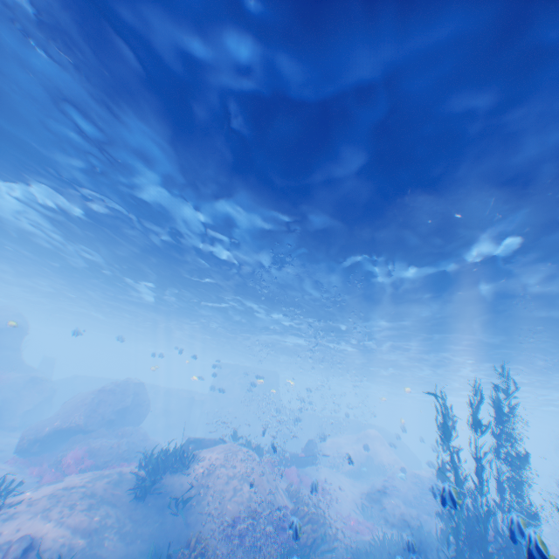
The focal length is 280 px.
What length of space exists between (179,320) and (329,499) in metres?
21.8

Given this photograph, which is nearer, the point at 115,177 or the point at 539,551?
the point at 539,551

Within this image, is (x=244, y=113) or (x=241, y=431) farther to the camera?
(x=241, y=431)

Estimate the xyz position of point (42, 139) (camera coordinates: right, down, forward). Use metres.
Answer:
(-8.24, -4.87, 9.71)

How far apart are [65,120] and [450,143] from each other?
1130cm

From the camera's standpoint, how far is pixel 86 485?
11086 millimetres

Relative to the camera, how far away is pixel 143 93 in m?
7.45

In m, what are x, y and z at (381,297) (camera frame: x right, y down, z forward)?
(5.88, 1.03, 16.14)

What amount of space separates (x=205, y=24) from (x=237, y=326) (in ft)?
82.7

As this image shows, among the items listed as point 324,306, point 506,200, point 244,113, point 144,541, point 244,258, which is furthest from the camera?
point 324,306

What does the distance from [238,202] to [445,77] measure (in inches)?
283

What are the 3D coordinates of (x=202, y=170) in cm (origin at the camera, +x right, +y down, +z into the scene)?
(-267, -375, 965)

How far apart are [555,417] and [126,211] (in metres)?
63.4

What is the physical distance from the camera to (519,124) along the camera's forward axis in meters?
6.43

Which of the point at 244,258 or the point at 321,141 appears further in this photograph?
the point at 244,258

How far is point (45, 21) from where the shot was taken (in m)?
6.32

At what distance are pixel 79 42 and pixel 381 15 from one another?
22.3 feet

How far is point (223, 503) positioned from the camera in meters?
11.6

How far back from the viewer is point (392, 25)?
529 centimetres

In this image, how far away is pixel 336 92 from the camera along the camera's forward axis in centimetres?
654

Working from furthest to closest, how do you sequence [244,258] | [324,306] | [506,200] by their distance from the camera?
[324,306]
[244,258]
[506,200]

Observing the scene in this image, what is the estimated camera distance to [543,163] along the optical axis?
7.17 m

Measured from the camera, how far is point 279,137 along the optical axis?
7910mm
